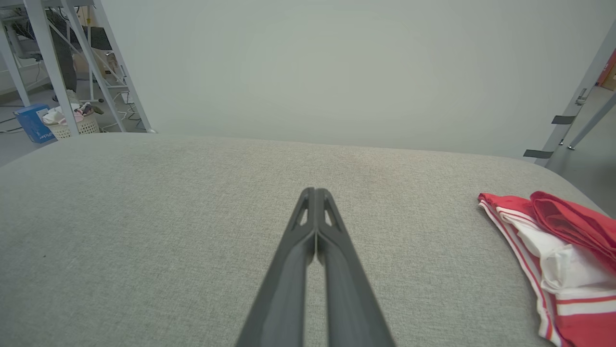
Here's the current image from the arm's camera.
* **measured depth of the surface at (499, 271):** 22.6 centimeters
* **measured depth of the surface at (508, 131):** 55.9 centimeters
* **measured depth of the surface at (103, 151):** 44.9 centimeters
